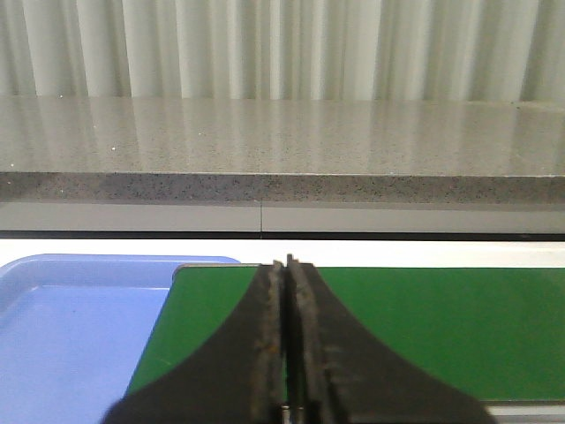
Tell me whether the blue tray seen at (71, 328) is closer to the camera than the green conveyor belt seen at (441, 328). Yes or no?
no
